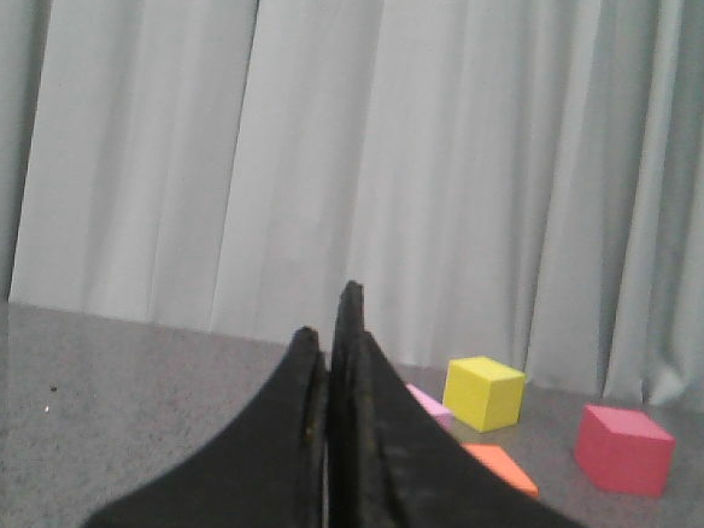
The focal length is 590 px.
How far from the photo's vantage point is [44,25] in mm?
807

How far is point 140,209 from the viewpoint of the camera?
82.1cm

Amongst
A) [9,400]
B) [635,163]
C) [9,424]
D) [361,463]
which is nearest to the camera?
[361,463]

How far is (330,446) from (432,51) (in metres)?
0.736

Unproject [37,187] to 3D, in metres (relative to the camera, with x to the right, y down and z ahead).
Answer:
(-0.439, -0.107, 0.819)

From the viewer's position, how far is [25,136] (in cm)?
81.6

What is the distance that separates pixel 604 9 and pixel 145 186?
63.7 centimetres

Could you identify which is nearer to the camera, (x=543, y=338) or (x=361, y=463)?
(x=361, y=463)

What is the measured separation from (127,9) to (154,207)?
0.272m

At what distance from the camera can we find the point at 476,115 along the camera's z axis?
77.1 cm

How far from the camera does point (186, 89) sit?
78.7 cm

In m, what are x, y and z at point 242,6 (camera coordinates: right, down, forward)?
(-0.147, -0.346, 0.782)

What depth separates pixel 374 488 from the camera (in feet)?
0.239

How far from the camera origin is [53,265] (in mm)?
838

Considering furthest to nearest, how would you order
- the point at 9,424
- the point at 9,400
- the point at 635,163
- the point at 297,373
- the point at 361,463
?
the point at 635,163
the point at 9,400
the point at 9,424
the point at 297,373
the point at 361,463

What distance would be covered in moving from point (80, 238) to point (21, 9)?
1.053ft

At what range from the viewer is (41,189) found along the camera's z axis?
820mm

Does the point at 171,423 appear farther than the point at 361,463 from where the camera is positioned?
Yes

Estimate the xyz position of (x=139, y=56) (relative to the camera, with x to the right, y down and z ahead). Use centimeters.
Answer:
(-29.3, -28.6, 80.1)

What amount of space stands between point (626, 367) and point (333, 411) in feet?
2.650

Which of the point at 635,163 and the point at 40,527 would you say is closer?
the point at 40,527

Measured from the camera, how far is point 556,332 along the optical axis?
815 mm

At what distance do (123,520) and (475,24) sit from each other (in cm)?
79.0
